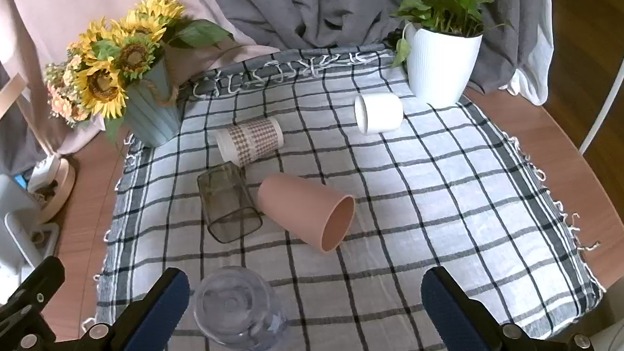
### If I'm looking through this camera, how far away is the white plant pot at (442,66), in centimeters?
41.1 cm

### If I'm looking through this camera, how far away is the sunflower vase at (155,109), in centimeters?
45.4 cm

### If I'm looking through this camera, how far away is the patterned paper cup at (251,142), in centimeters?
41.4 cm

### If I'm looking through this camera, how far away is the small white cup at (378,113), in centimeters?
41.4 cm

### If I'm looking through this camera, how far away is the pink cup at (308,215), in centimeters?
31.1 cm

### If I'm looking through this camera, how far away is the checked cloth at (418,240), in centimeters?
33.8 cm

